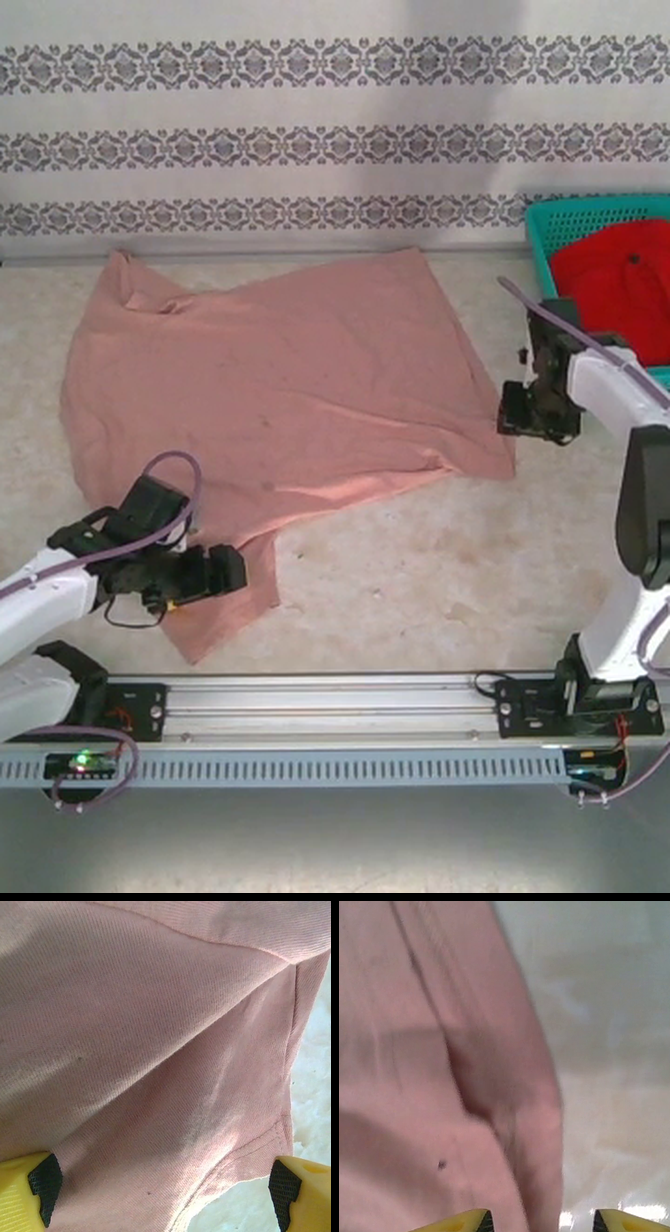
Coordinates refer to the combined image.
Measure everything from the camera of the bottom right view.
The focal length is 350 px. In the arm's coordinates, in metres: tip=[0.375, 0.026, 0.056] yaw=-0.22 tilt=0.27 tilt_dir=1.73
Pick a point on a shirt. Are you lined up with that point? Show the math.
Shirt: pixel (365, 1100)
Where the gripper would land: (555, 1158)
Gap right in the image ≈ -0.076 m
Gap up in the image ≈ 0.024 m
Image right, in the arm's axes = (cos(yaw), sin(yaw)) = (cos(-0.22), sin(-0.22)) = (0.976, -0.218)
Image up, in the arm's axes = (-sin(yaw), cos(yaw)) = (0.218, 0.976)
Move = gap right × image right + gap up × image up = -0.076 × (0.976, -0.218) + 0.024 × (0.218, 0.976) = (-0.069, 0.040) m
Goal = tip + move = (0.375, 0.026) + (-0.069, 0.040) = (0.306, 0.066) m
Distance to move = √((-0.069)² + 0.040²) = 0.080 m
Lined up (within 0.02 m)? 0.080 ≥ 0.02, so no
